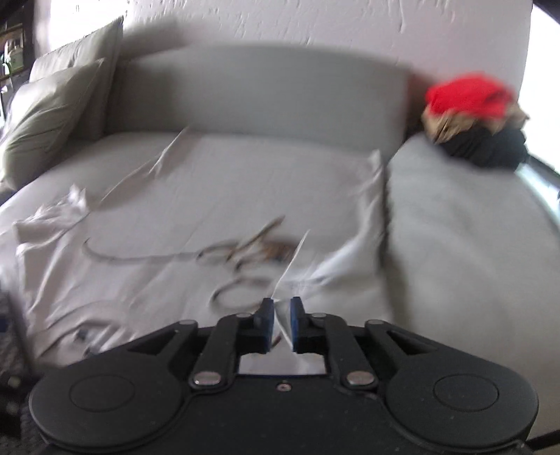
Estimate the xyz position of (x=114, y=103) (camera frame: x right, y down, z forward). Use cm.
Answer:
(-57.2, -46.5, 63.8)

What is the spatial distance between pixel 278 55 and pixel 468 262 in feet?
1.92

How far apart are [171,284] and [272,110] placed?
480mm

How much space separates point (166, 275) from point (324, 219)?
0.659ft

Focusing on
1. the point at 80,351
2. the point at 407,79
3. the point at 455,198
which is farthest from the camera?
the point at 407,79

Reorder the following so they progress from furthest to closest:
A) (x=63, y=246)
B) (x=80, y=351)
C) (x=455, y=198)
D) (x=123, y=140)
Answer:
(x=123, y=140) > (x=455, y=198) > (x=63, y=246) > (x=80, y=351)

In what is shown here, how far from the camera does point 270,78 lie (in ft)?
1.72

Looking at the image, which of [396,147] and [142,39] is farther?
[142,39]

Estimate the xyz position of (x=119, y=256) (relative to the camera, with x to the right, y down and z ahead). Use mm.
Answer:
(-177, 15, 238)

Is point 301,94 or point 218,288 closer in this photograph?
point 218,288

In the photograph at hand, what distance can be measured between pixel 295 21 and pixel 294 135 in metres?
0.36

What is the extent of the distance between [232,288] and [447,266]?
0.21 metres

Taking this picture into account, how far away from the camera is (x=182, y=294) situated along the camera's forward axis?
0.678 feet

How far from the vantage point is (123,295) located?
0.644 feet

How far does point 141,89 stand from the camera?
1.982ft

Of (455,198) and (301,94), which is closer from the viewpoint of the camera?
(455,198)

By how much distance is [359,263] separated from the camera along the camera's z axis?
0.26m

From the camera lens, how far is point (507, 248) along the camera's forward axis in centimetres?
21.7

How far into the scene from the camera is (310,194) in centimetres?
37.4

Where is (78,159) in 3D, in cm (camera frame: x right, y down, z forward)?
(-52.2, -21.1, 47.9)

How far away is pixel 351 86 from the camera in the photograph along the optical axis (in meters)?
0.49

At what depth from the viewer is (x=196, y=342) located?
81mm

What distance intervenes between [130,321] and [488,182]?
494 millimetres
